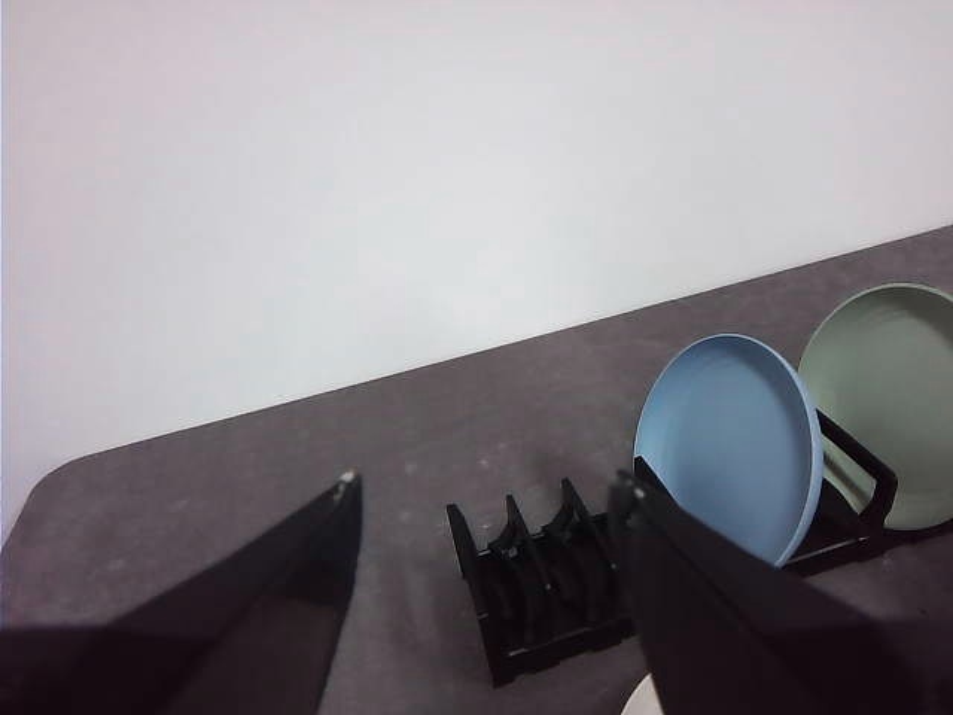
Projected onto the approach axis, the distance from the fingertips to the rack at (536, 596) comes to 32.9 cm.
For the TCP to aim directly at the rack at (536, 596), the required in-plane correction is 3.9 cm to the right and 29.9 cm down.
